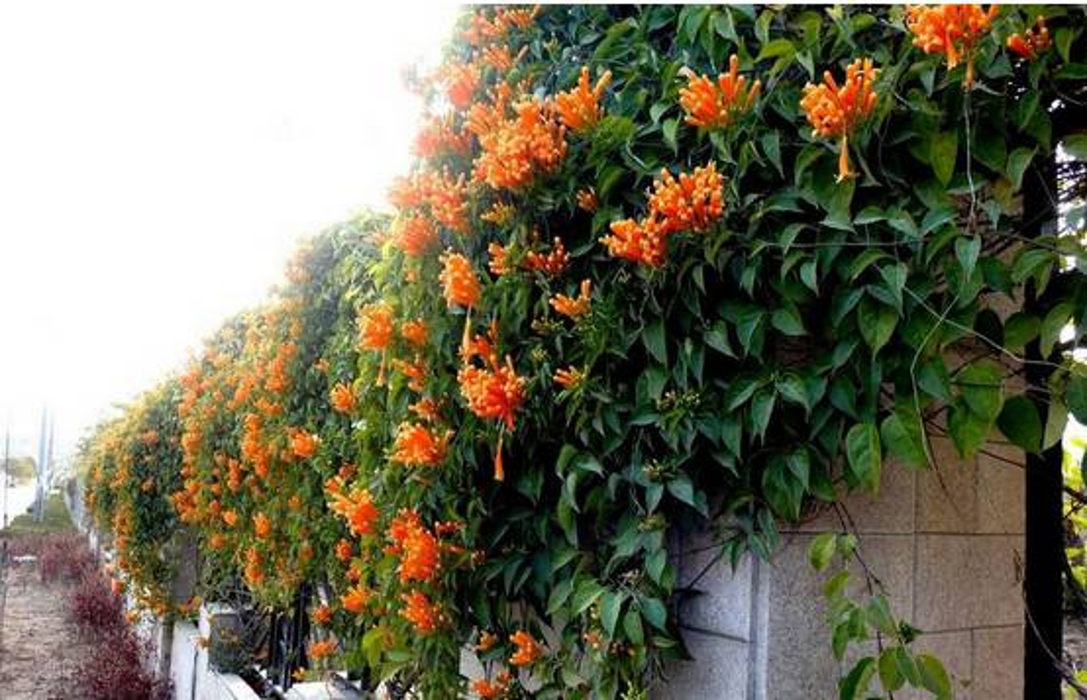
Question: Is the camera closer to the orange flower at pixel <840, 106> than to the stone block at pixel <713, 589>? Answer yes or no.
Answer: yes

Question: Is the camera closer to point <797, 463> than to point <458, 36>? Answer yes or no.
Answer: yes

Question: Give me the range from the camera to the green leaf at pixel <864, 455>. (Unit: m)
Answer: Approximately 1.43 m.

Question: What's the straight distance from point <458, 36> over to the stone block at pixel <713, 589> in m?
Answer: My estimate is 1.02 m.

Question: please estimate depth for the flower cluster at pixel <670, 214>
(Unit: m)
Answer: I'd say 1.50 m.

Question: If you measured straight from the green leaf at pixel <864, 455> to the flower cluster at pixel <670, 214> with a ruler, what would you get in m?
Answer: About 0.41 m, straight-line.

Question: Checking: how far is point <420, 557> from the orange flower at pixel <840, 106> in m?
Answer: Just about 0.94 m.

